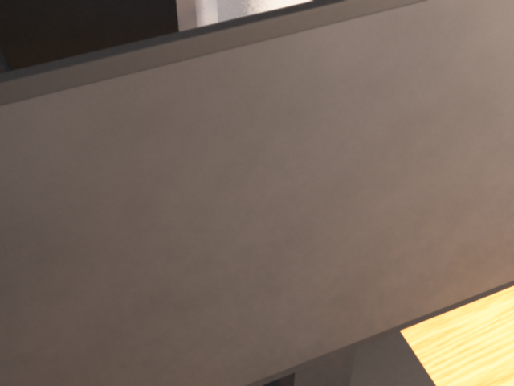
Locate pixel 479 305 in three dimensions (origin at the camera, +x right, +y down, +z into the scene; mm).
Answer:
(225, 114, 705)

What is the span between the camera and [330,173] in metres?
0.377

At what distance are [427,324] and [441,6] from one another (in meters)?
0.432

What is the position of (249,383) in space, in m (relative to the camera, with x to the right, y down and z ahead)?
(-0.006, 0.137, 0.504)

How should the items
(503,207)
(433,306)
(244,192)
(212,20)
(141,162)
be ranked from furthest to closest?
(212,20), (433,306), (503,207), (244,192), (141,162)

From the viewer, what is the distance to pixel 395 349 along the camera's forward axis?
0.659 metres

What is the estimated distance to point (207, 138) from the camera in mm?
322

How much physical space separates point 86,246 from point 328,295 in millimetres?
186

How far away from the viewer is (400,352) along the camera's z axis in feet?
2.154

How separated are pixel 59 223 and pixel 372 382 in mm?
403

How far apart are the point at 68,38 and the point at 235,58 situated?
642mm

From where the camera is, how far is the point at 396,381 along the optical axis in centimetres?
63.6

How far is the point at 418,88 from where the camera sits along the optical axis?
358 millimetres

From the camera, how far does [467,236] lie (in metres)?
0.487

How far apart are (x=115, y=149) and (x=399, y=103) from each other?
14.9cm

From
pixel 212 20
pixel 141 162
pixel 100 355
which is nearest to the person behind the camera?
pixel 141 162

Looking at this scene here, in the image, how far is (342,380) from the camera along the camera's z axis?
59.2 cm

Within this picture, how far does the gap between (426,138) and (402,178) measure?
0.030 m

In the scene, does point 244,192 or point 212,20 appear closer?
point 244,192

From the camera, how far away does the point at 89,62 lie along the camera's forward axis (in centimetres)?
27.1

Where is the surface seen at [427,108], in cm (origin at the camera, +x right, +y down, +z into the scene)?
(9.1, -4.5, 37.2)

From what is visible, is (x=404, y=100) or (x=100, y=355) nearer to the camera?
(x=404, y=100)
